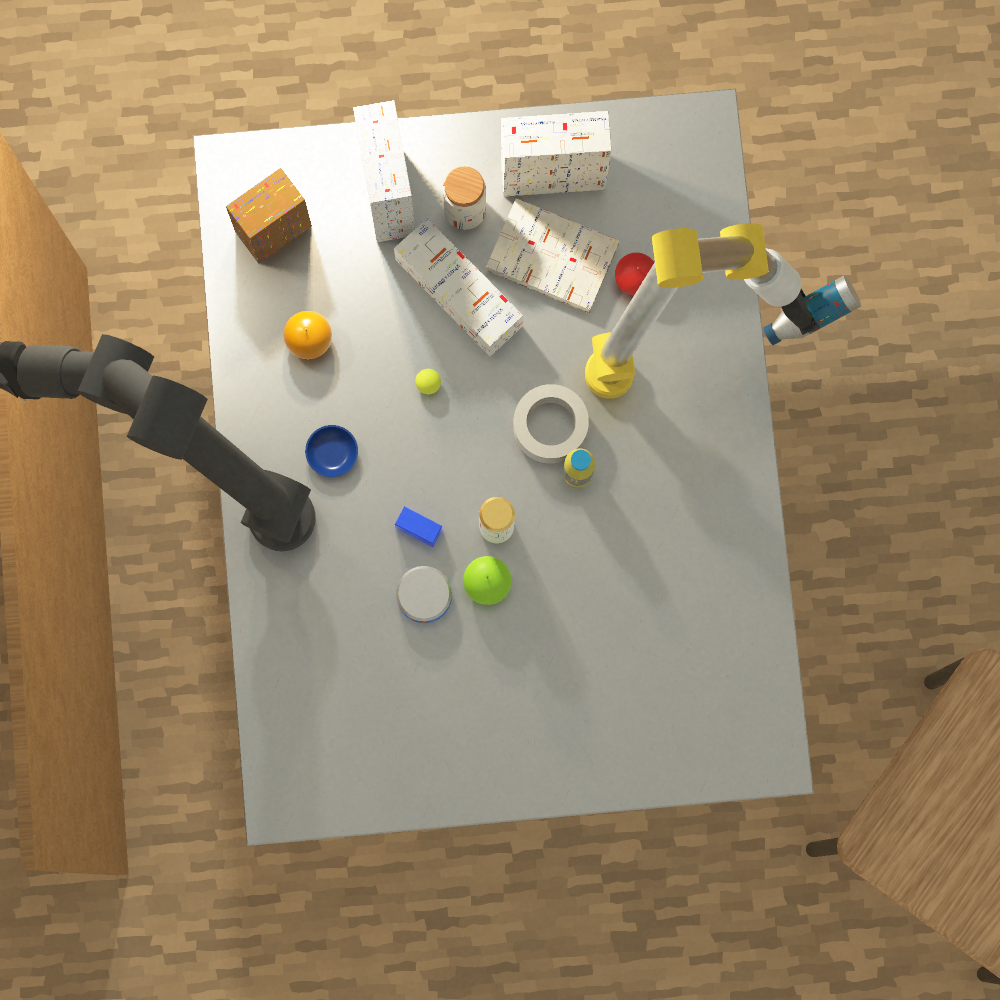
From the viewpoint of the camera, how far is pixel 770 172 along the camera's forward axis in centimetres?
482.5

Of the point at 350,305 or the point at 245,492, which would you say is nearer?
the point at 245,492

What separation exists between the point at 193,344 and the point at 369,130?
1097mm

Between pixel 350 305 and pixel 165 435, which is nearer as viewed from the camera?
pixel 165 435

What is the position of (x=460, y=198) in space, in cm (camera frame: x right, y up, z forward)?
(-6.0, 45.8, 384.5)

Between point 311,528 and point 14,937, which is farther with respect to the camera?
point 14,937

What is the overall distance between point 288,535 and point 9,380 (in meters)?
0.489

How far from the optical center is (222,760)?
4.647 m

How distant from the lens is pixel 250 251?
3.958 meters

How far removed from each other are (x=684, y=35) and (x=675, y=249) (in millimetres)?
1746

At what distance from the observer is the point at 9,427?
3.772 m

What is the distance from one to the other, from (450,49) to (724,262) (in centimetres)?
166.7

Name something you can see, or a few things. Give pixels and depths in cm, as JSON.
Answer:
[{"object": "block", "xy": [418, 526], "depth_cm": 387.0}, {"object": "ball", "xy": [428, 381], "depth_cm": 390.6}]

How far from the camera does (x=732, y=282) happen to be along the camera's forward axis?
3974 mm

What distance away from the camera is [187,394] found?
10.744 feet

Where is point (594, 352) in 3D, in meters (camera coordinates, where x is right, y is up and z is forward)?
(0.142, 0.222, 3.811)

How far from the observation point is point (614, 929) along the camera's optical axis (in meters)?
4.604

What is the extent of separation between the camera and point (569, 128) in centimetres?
379.2
